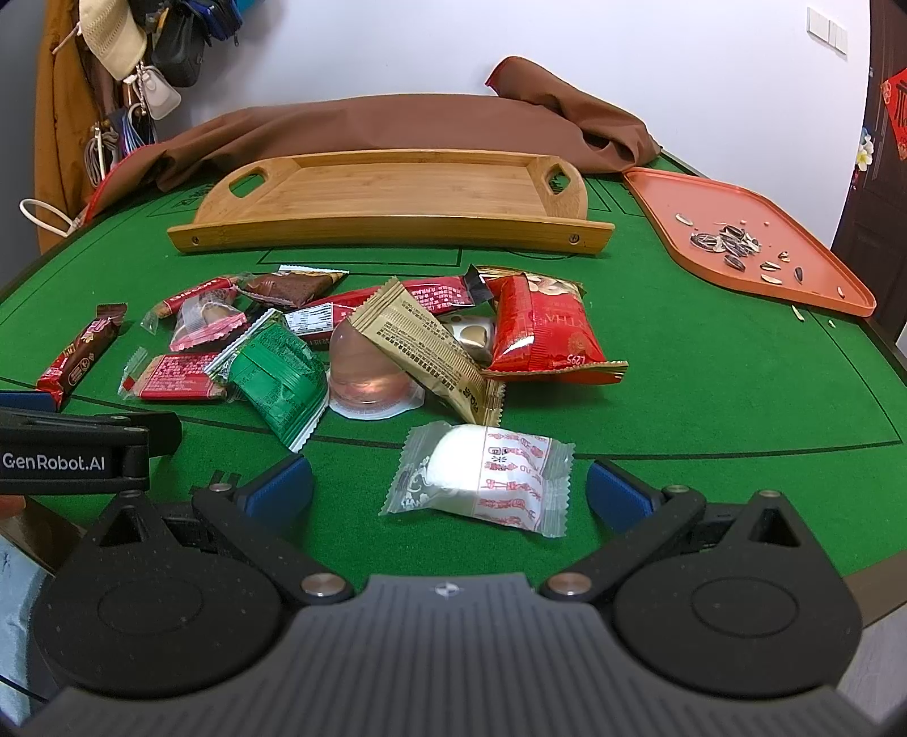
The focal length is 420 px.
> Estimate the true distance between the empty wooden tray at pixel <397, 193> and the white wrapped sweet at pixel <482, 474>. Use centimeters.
Going straight from the empty wooden tray at pixel <397, 193> to the white wrapped sweet at pixel <482, 474> covers 33.1 centimeters.
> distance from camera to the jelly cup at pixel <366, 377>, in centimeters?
The depth of the jelly cup at pixel <366, 377> is 17.8 centimeters.
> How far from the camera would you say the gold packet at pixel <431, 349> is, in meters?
The camera sees the gold packet at pixel <431, 349> at a depth of 0.177 meters.
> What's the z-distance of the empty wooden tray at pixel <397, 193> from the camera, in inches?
The z-distance from the camera to the empty wooden tray at pixel <397, 193> is 15.4 inches.
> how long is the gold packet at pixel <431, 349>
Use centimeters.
From one end to the other, the gold packet at pixel <431, 349> is roughly 7.5 centimeters.
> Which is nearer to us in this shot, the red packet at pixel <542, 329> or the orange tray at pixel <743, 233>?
For the red packet at pixel <542, 329> versus the orange tray at pixel <743, 233>, closer to the camera is the red packet.
